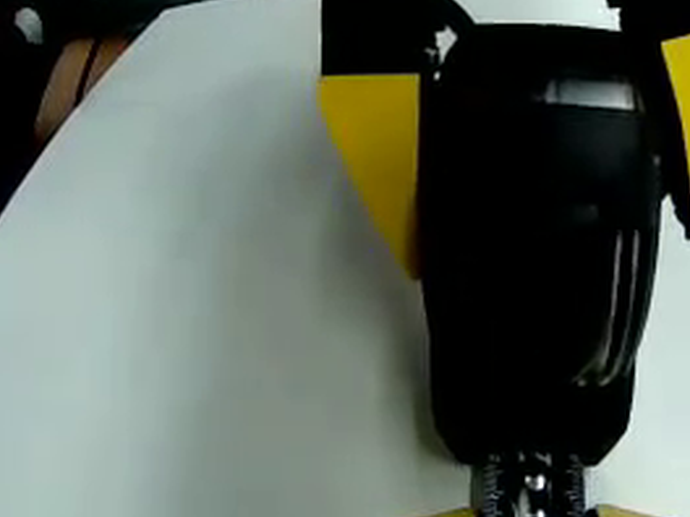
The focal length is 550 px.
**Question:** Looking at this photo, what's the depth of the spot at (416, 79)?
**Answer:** I'd estimate 10.4 cm.

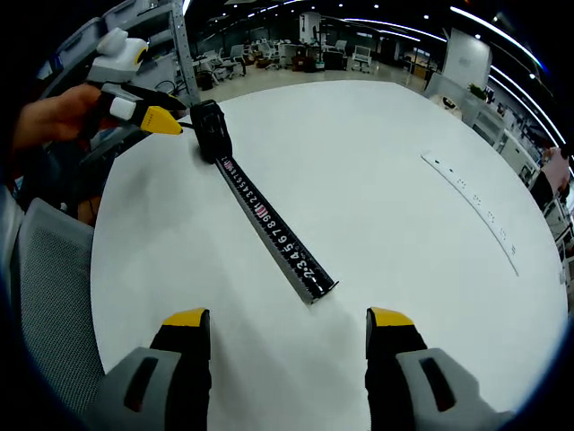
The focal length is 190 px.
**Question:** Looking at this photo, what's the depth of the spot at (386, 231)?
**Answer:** I'd estimate 18.8 cm.

